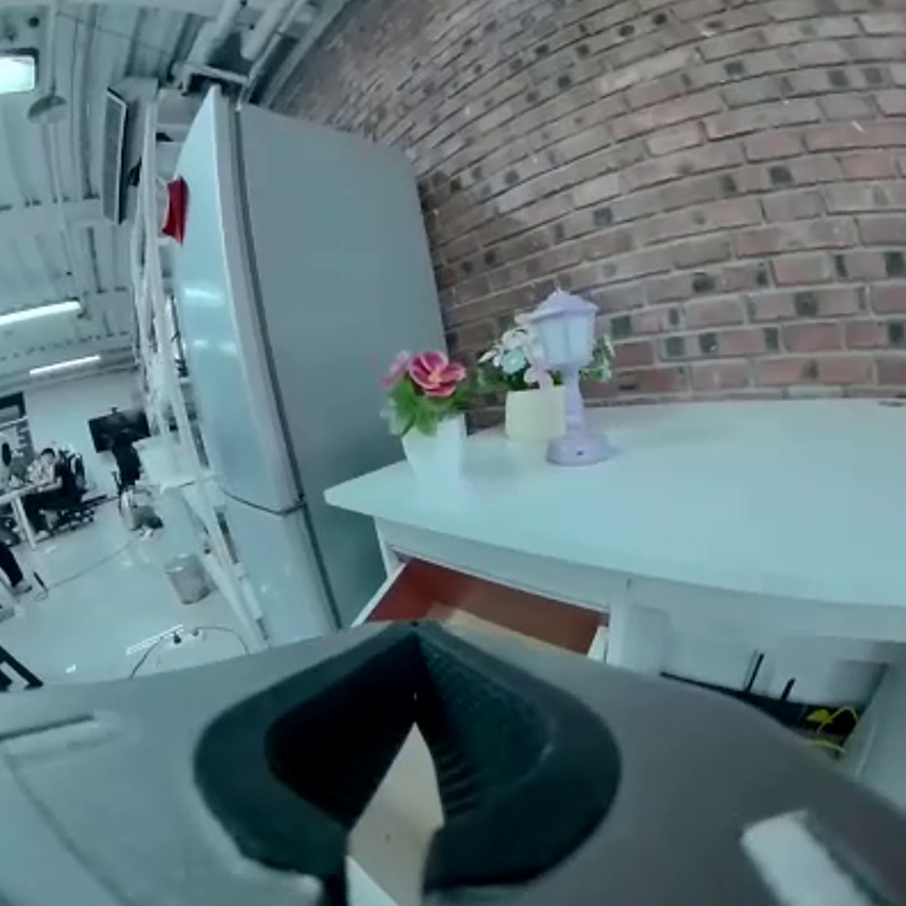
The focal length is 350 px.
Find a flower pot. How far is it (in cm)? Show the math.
Location: (438, 454)
Opposite edges: (409, 466), (463, 446)
Size in the image = sqrt((463 - 409)^2 + (466 - 446)^2) = 58 px
True size: about 6.4 cm
Depth = focal length * true size / size in the image = 350 * 6.4 / 58 = 38.6 cm
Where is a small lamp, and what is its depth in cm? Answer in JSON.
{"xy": [563, 326], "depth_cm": 33.1}
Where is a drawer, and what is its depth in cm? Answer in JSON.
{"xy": [422, 589], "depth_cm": 48.6}
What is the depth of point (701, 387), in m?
0.565
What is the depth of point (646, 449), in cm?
36.0
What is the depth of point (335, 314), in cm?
66.4
